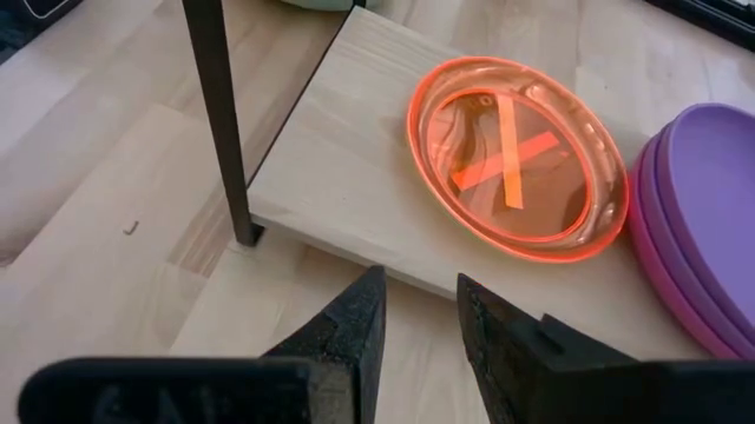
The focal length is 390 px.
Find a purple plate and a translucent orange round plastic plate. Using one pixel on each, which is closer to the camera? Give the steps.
Purple plate: at (706, 157), depth ~ 28.7 cm
Translucent orange round plastic plate: at (517, 158), depth ~ 25.8 cm
Comparison: 25.8 < 28.7
Closer: translucent orange round plastic plate
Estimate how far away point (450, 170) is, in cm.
24.0
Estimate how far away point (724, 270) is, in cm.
25.2
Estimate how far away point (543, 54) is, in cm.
40.3
